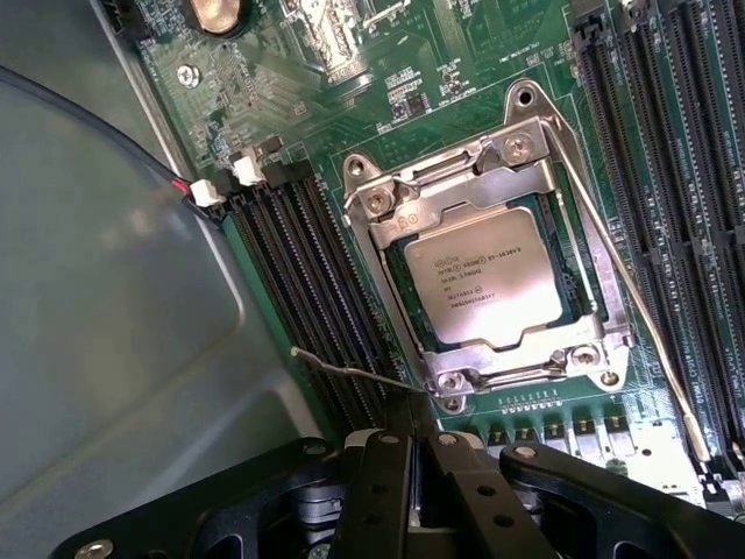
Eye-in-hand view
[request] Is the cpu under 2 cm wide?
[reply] No.
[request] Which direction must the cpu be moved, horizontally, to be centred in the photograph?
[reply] left
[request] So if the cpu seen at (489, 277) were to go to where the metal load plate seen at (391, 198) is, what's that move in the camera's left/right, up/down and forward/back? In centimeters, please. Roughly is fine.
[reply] 3 to the left, then 3 up, then 0 forward
